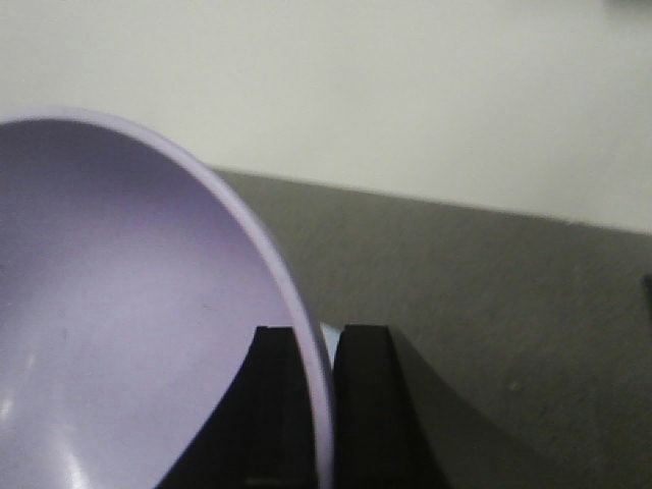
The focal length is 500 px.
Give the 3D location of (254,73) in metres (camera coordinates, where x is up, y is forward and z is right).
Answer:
(0.203, 0.662, -0.093)

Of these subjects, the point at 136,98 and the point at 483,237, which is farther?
the point at 136,98

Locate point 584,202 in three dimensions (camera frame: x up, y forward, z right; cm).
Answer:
(3.1, 59.5, 30.2)

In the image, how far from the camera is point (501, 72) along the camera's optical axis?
55.6 centimetres

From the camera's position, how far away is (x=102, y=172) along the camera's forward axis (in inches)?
4.90

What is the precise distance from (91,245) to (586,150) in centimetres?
55.9

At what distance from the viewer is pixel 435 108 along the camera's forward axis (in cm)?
60.1

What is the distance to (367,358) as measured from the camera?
0.100 metres

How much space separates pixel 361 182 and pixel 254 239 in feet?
1.967

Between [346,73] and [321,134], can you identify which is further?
[321,134]

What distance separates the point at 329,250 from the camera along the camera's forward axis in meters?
0.558

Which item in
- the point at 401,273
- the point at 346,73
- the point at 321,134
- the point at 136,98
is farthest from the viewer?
the point at 136,98

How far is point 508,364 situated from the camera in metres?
0.413

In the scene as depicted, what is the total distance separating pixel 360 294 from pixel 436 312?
74 mm

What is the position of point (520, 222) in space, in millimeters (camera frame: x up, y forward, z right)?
(7, 604, 231)

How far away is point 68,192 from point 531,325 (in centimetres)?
41.6

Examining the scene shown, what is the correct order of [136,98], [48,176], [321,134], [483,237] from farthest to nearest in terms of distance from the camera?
[136,98], [321,134], [483,237], [48,176]

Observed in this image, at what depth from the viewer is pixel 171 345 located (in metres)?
0.151

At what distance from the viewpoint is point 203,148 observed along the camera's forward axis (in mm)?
753

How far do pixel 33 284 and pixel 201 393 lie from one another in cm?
5.9

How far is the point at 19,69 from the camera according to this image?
0.796 metres

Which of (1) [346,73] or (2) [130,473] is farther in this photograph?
(1) [346,73]

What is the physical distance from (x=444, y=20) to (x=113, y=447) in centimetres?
53.0
